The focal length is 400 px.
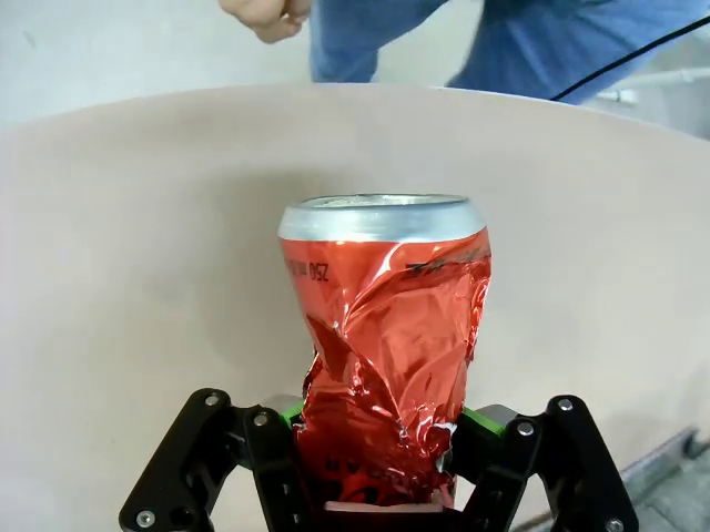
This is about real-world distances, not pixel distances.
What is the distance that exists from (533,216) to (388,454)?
159 mm

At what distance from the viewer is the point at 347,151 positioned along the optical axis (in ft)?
0.57

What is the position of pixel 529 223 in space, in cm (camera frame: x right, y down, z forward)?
(9.4, -2.6, 20.2)

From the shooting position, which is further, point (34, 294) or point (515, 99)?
point (515, 99)

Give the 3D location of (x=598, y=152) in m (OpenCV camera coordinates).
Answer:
(0.148, -0.073, 0.206)

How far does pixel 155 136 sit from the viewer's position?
0.500 ft

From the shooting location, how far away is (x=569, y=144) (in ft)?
0.66

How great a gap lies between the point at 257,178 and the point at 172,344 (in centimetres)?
8.5

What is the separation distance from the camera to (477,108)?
18.3 cm

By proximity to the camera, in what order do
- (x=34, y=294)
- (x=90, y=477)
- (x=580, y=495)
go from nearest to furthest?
(x=580, y=495) < (x=34, y=294) < (x=90, y=477)

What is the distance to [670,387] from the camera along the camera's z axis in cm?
27.5

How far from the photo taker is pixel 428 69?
0.97 m

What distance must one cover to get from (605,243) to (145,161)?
0.846 feet

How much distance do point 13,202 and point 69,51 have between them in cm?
102.5

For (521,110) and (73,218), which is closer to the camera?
(73,218)

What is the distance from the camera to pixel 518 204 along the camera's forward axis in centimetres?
19.8

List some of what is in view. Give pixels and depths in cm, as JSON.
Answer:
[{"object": "red can", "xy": [389, 333], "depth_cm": 9.4}]

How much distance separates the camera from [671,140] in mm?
222
